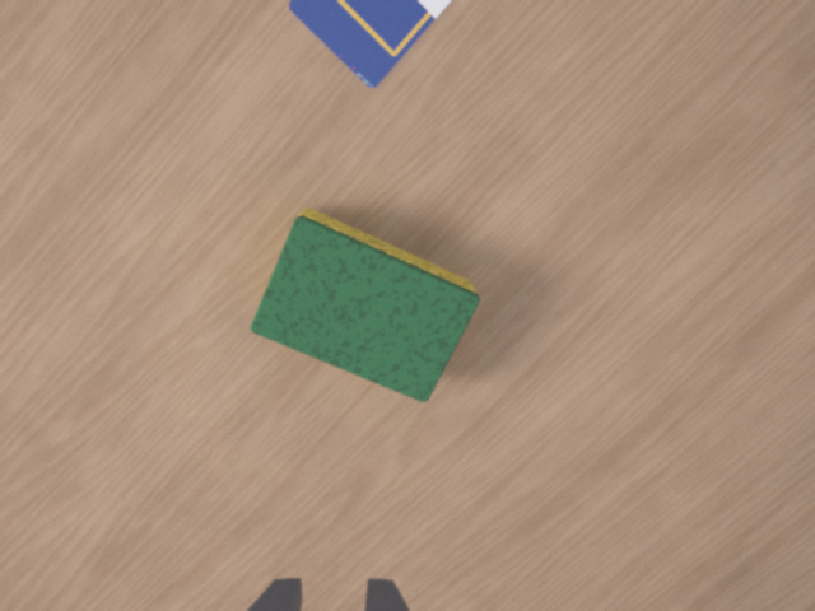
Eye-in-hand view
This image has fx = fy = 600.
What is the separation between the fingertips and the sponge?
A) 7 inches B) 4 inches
A)
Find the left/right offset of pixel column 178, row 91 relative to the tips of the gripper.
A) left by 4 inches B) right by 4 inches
A)
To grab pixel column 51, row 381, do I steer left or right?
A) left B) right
A)
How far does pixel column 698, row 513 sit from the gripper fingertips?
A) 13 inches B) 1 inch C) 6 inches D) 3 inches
A)
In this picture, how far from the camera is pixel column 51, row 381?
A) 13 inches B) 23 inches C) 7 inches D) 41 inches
A)
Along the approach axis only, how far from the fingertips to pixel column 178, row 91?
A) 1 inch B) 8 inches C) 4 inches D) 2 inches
B)
